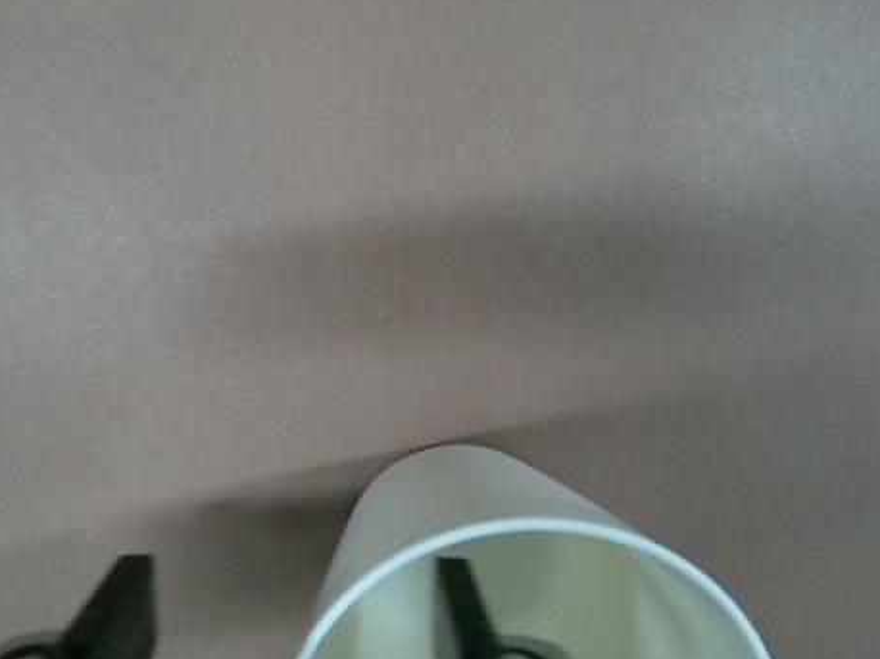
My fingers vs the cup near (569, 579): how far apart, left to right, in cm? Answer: right by 6.9
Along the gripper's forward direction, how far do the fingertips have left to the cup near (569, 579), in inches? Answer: 0.9
